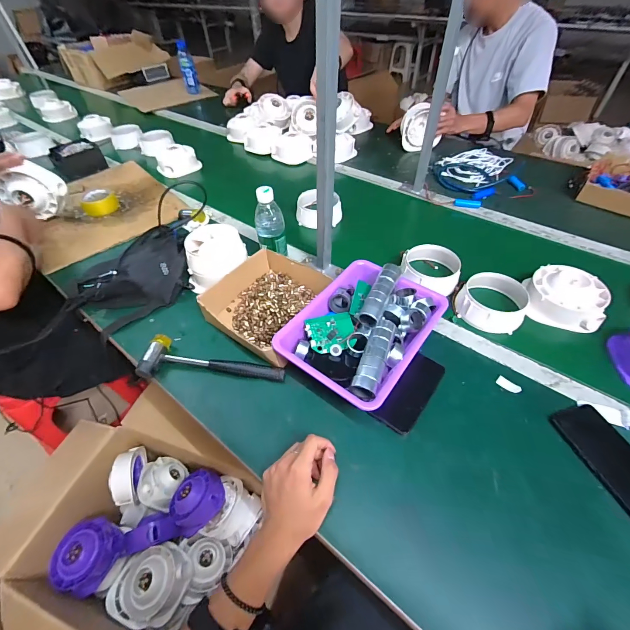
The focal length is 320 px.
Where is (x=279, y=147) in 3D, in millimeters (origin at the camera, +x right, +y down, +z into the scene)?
(-125, -588, 1117)

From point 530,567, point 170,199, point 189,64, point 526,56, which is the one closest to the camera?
point 530,567

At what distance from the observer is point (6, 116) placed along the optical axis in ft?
4.564

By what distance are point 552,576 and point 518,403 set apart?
0.219 metres

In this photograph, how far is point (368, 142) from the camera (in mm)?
1264

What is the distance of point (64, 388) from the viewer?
885mm

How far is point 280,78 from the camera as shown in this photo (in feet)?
5.442

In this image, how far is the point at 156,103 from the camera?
1.665m

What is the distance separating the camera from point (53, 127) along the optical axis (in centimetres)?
148.3

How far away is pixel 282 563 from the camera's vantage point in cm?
37.1

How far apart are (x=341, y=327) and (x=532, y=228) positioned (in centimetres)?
63.5

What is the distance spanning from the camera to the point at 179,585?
701mm

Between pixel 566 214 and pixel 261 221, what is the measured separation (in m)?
0.894

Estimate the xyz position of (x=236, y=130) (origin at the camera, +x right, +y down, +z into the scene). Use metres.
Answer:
(-0.309, -0.730, 1.255)

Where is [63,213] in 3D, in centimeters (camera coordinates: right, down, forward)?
(-71.7, -28.7, 90.4)

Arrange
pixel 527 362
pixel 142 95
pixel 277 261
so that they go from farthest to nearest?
pixel 142 95, pixel 277 261, pixel 527 362

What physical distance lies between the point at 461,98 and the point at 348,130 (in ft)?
1.730

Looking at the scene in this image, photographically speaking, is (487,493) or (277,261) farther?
(277,261)

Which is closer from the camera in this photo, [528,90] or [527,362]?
[527,362]

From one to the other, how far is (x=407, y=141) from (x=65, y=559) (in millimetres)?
1493

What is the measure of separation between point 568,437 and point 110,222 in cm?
112.9

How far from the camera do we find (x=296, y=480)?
0.390 meters

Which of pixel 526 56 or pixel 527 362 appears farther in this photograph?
pixel 526 56
